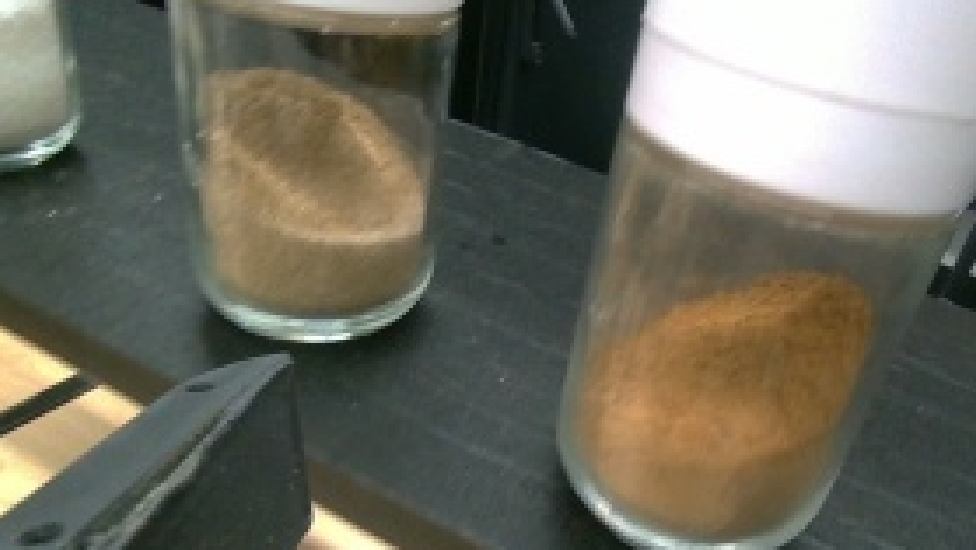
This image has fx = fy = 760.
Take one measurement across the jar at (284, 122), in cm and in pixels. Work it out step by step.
Physical size ≈ 5.1 cm
Opposite edges: (183, 122), (442, 122)
Apparent size = 442 - 183 = 259 px
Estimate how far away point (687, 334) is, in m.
0.12
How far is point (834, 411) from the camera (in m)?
0.13
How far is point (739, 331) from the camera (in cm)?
11.9
